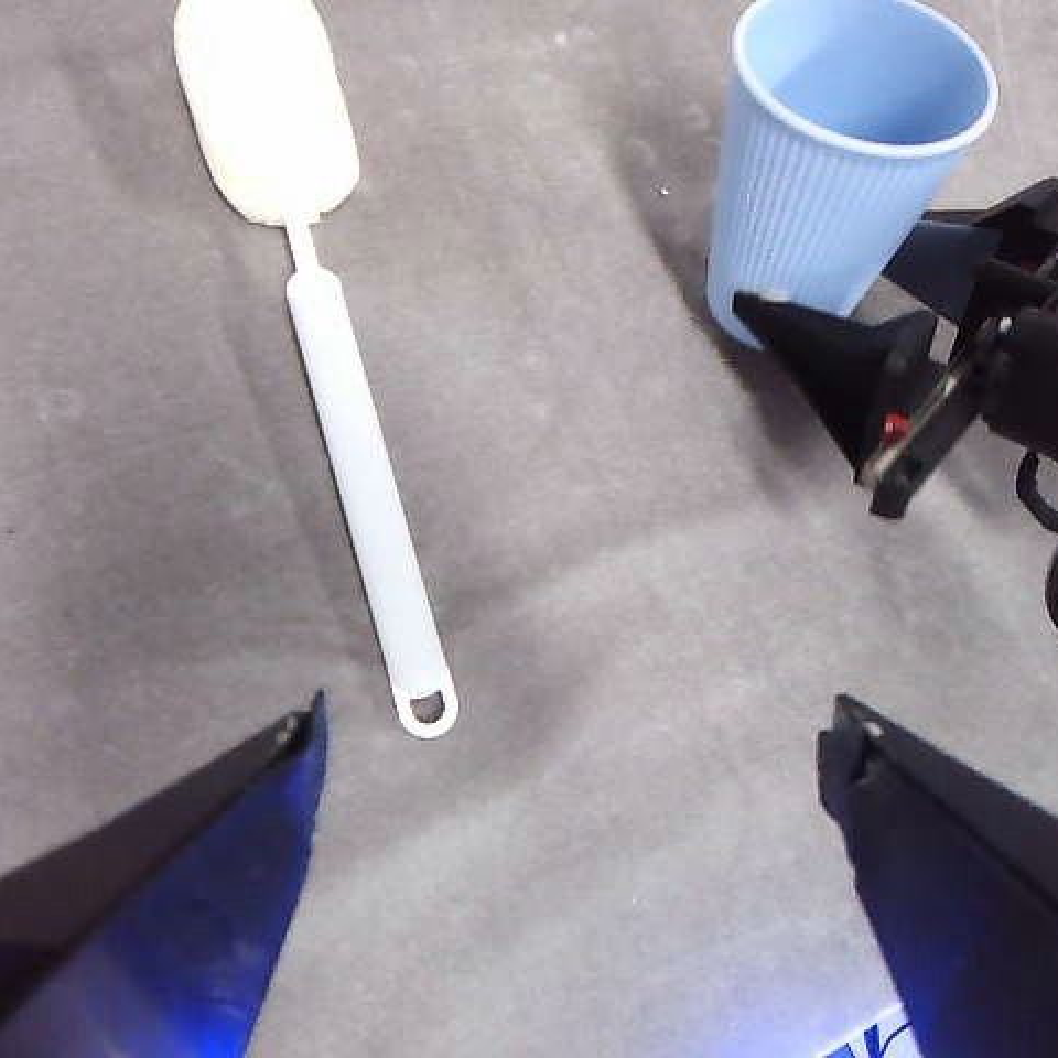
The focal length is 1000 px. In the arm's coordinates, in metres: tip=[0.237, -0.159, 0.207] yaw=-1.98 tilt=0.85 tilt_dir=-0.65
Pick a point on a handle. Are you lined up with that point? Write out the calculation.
Handle: pixel (397, 600)
Where the gripper would land if lowered vertically: (413, 899)
Gap right in the image ≈ -0.013 m
Gap up in the image ≈ 0.088 m
Image right, in the arm's axes = (cos(yaw), sin(yaw)) = (cos(-1.98), sin(-1.98)) = (-0.398, -0.917)
Image up, in the arm's axes = (-sin(yaw), cos(yaw)) = (0.917, -0.398)
Move = gap right · image right + gap up · image up = -0.013 · (-0.398, -0.917) + 0.088 · (0.917, -0.398) = (0.086, -0.023) m
Goal = tip + move = (0.237, -0.159) + (0.086, -0.023) = (0.323, -0.182) m
Distance to move = √(0.086² + (-0.023)²) = 0.089 m
Lined up (within 0.02 m)? 0.089 ≥ 0.02, so no
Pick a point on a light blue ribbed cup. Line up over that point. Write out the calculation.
Light blue ribbed cup: pixel (858, 98)
Where the gripper would land if lowered vertically: (413, 899)
Gap right in the image ≈ 0.129 m
Gap up in the image ≈ 0.262 m
Image right, in the arm's axes = (cos(yaw), sin(yaw)) = (cos(-1.98), sin(-1.98)) = (-0.398, -0.917)
Image up, in the arm's axes = (-sin(yaw), cos(yaw)) = (0.917, -0.398)
Move = gap right · image right + gap up · image up = 0.129 · (-0.398, -0.917) + 0.262 · (0.917, -0.398) = (0.189, -0.223) m
Goal = tip + move = (0.237, -0.159) + (0.189, -0.223) = (0.426, -0.382) m
Distance to move = √(0.189² + (-0.223)²) = 0.292 m
Lined up to begin with (within 0.02 m)? 0.292 ≥ 0.02, so no
